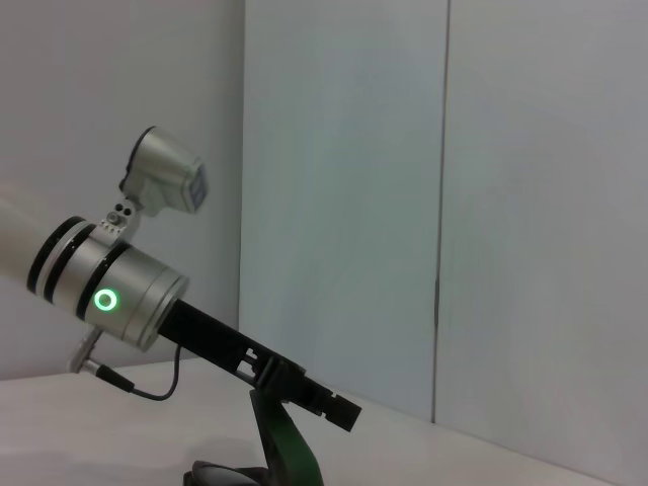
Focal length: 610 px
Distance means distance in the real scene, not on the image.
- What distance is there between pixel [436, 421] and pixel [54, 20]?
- 0.655 m
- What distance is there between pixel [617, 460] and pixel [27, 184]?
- 0.710 m
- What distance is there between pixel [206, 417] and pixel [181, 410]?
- 0.039 m
